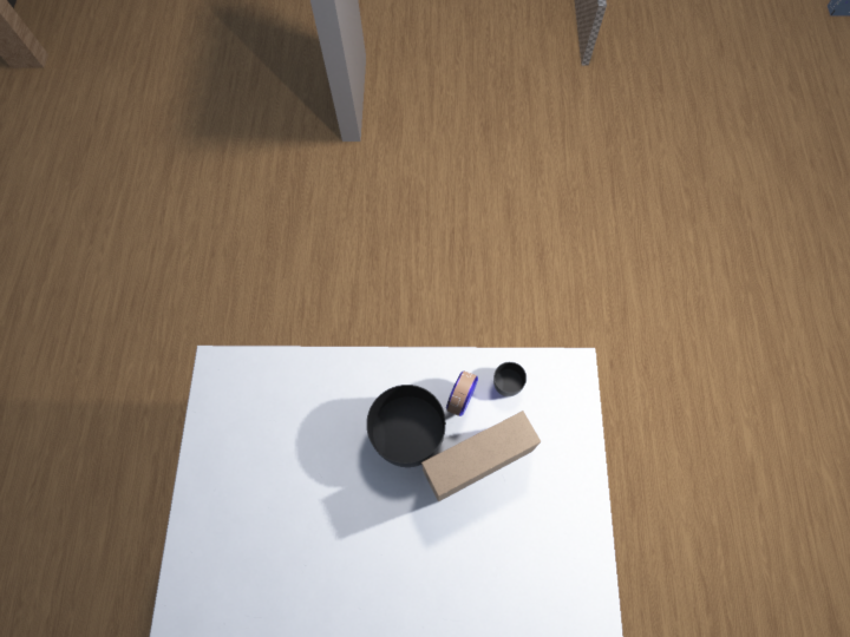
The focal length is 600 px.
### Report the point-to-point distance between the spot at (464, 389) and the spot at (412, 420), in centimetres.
About 13.5cm

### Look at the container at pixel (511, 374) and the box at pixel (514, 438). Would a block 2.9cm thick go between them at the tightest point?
Yes

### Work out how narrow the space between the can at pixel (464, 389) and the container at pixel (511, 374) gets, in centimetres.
About 3.1cm

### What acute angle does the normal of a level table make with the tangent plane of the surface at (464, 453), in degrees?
About 90°

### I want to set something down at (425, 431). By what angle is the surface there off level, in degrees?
About 0°

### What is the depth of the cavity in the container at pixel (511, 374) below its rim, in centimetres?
About 3.8cm

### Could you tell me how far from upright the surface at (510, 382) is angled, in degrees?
About 90°

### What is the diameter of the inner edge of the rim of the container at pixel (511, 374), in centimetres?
About 6.1cm

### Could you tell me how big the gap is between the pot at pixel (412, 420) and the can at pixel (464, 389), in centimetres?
About 0.9cm

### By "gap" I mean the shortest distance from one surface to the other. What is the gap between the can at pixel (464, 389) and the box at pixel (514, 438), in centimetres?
About 5.3cm

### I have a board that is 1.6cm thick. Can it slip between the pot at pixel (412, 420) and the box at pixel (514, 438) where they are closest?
No

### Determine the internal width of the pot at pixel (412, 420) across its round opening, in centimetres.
About 14.3cm

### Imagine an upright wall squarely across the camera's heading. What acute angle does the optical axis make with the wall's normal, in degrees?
About 68°

